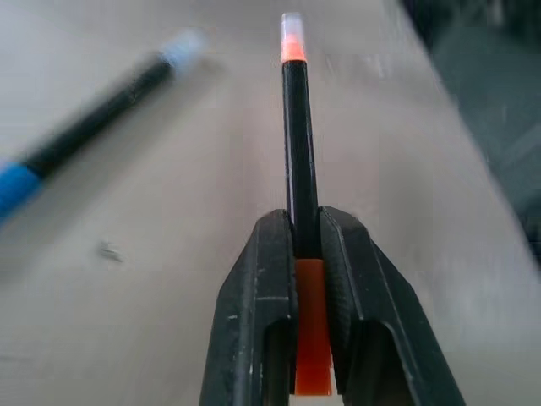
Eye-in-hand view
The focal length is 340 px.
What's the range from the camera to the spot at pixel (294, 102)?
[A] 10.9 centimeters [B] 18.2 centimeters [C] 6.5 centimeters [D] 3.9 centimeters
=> [A]
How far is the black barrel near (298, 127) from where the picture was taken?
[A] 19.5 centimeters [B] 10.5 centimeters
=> [B]
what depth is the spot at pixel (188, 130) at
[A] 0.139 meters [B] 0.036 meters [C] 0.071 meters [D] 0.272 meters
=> [A]
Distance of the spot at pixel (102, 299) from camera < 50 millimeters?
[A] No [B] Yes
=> [A]
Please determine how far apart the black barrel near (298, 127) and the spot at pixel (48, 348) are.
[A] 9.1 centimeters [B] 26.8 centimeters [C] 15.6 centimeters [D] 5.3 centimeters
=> [A]
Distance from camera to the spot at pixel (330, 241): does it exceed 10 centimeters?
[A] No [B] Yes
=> [A]
